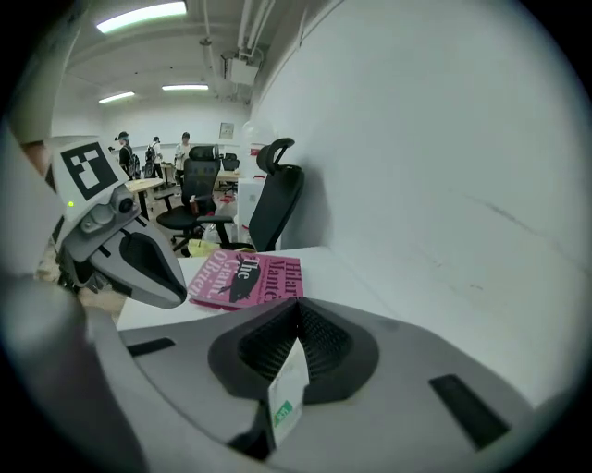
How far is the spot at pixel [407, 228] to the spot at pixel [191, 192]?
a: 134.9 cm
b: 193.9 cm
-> b
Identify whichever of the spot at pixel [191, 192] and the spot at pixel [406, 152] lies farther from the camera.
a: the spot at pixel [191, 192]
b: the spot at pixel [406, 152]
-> a
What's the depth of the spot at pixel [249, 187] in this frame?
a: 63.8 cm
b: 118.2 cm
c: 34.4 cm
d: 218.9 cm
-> b
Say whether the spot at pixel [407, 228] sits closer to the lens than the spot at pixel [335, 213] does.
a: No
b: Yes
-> b
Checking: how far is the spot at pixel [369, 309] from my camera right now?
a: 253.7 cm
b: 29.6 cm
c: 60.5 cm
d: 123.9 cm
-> b
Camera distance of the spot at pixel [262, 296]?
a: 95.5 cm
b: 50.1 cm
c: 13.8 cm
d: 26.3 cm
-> d
